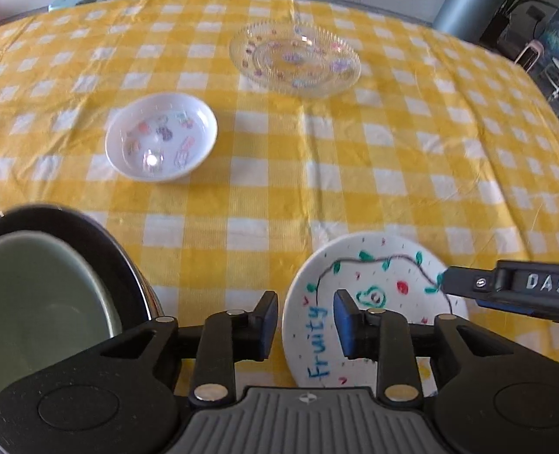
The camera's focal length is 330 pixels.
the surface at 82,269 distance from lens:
0.12 m
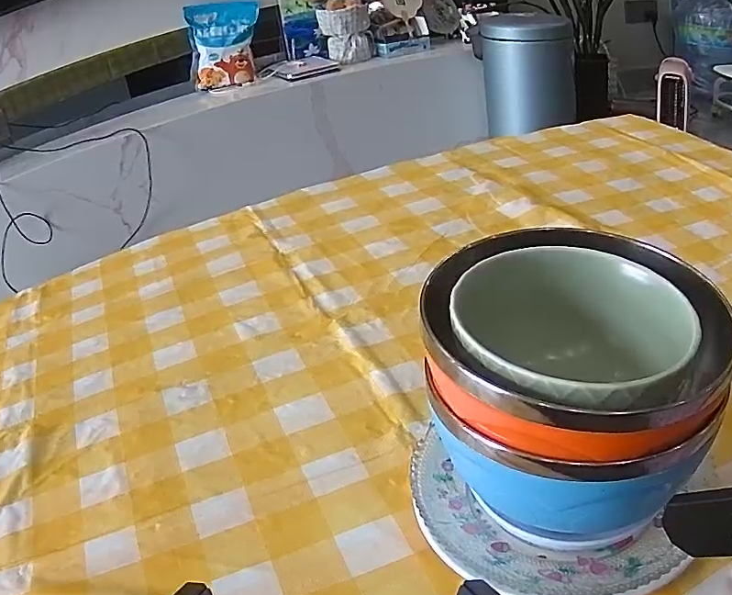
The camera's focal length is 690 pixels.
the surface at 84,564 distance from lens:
0.31 m
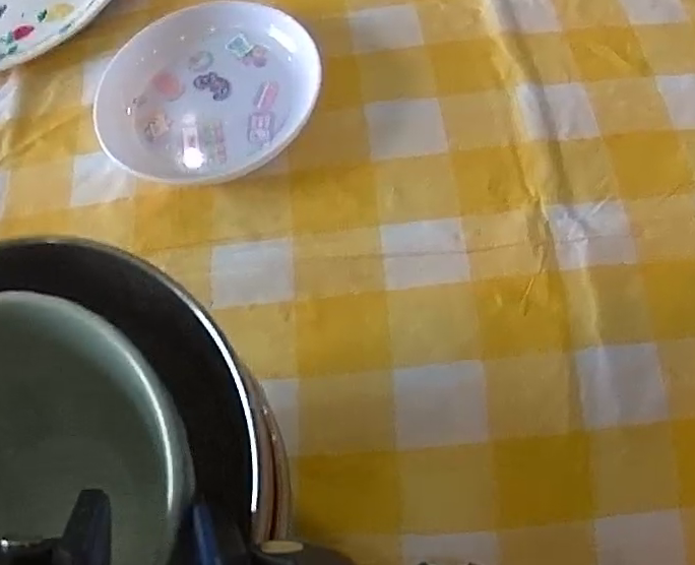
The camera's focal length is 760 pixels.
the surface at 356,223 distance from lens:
0.28 m
